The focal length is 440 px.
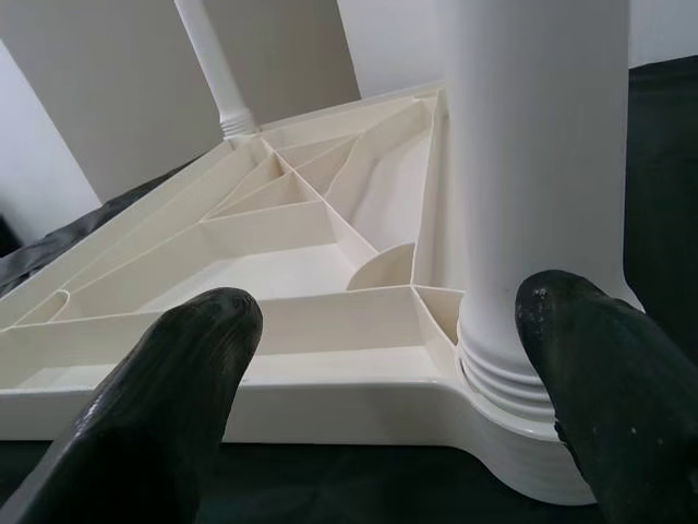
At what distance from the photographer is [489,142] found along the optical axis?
0.093 meters

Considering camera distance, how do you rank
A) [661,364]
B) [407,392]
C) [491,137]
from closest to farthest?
[661,364] → [491,137] → [407,392]

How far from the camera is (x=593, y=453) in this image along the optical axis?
0.071m

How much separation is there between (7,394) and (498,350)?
18.4 cm

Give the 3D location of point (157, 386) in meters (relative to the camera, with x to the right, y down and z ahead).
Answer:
(-0.027, 0.019, 0.062)

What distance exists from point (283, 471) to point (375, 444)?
0.106 feet

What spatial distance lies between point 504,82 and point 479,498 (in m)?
0.110

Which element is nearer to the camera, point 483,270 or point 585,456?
point 585,456

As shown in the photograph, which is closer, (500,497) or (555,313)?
(555,313)

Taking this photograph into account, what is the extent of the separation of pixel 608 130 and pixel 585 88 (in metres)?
0.011

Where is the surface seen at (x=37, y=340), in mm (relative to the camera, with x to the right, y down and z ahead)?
(-142, 38, 199)

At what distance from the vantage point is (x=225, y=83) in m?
0.477

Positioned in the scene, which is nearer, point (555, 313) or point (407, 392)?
point (555, 313)

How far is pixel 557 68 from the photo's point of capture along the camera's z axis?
8.3 centimetres

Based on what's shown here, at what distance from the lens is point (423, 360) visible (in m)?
0.144

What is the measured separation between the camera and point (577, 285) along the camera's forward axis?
8.5 cm

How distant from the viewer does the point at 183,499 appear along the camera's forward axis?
66mm

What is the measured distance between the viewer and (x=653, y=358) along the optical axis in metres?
0.065

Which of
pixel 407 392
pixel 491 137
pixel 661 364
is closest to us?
pixel 661 364

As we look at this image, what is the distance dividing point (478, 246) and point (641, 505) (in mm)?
59

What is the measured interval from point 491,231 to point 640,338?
4.0 centimetres

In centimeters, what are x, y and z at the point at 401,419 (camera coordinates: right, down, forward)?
(1.7, 5.0, 13.4)

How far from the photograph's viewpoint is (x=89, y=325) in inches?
7.51
